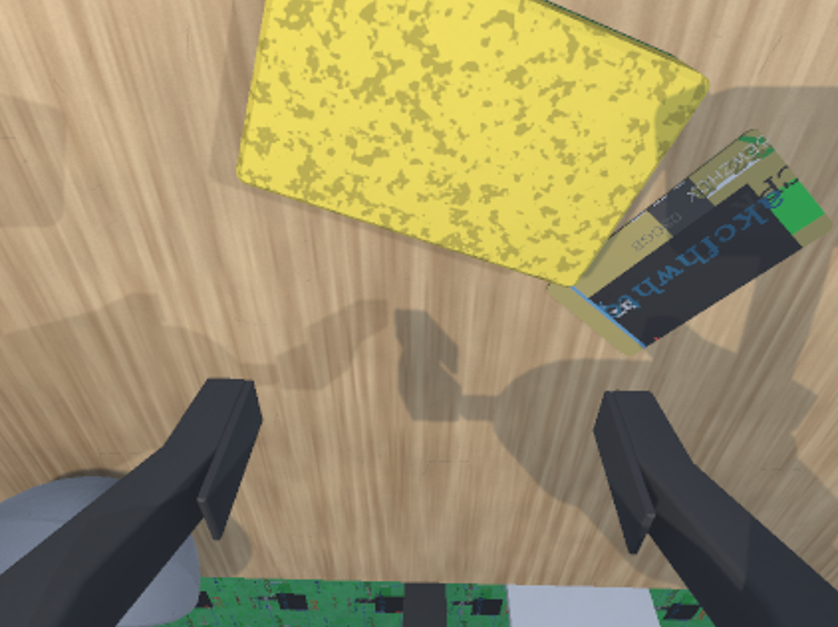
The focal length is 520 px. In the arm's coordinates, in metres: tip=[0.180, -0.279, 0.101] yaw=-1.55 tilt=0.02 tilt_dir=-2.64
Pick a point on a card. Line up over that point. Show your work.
Card: at (696, 245)
Where the gripper would land: (430, 215)
Offset right in the image: about 0.095 m
Offset up in the image: about -0.010 m
Image right, in the arm's axes = (cos(yaw), sin(yaw)) = (cos(-1.55), sin(-1.55)) = (0.021, -1.000)
Image up, in the arm's axes = (-sin(yaw), cos(yaw)) = (1.000, 0.021)
Move = offset right * image right + offset up * image up = 0.095 * (0.021, -1.000) + (-0.010) * (1.000, 0.021) = (-0.008, -0.095) m
Goal = tip + move = (0.180, -0.279) + (-0.008, -0.095) = (0.172, -0.374) m
Distance to move = sqrt((-0.008)^2 + (-0.095)^2) = 0.095 m
Lined up already (within 0.02 m)? 0.095 >= 0.02, so no
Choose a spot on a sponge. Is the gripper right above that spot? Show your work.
Sponge: at (449, 100)
Where the gripper would land: (430, 215)
Offset right in the image: about 0.004 m
Offset up in the image: about 0.048 m
Image right, in the arm's axes = (cos(yaw), sin(yaw)) = (cos(-1.55), sin(-1.55)) = (0.021, -1.000)
Image up, in the arm's axes = (-sin(yaw), cos(yaw)) = (1.000, 0.021)
Move = offset right * image right + offset up * image up = 0.004 * (0.021, -1.000) + 0.048 * (1.000, 0.021) = (0.048, -0.003) m
Goal = tip + move = (0.180, -0.279) + (0.048, -0.003) = (0.228, -0.282) m
Distance to move = sqrt(0.048^2 + (-0.003)^2) = 0.048 m
Lined up (within 0.02 m)? 0.048 >= 0.02, so no
